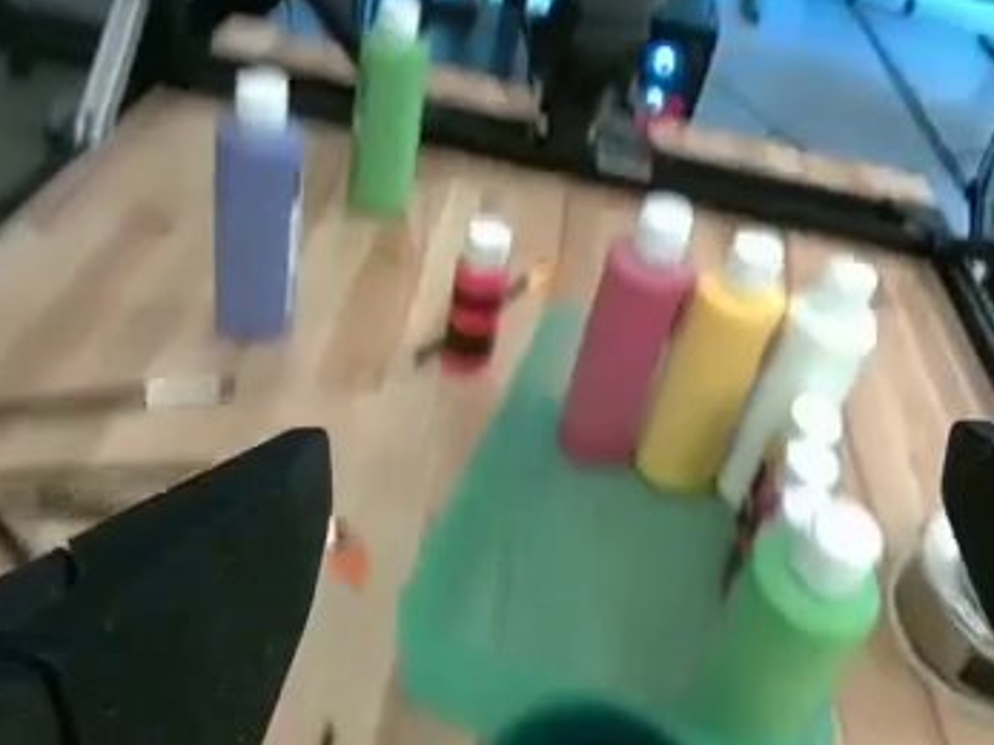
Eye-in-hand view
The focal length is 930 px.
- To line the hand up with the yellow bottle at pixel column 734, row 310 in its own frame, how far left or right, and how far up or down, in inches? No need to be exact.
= 3 to the right; 4 down
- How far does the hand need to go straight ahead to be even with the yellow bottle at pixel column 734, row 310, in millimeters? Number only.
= 352
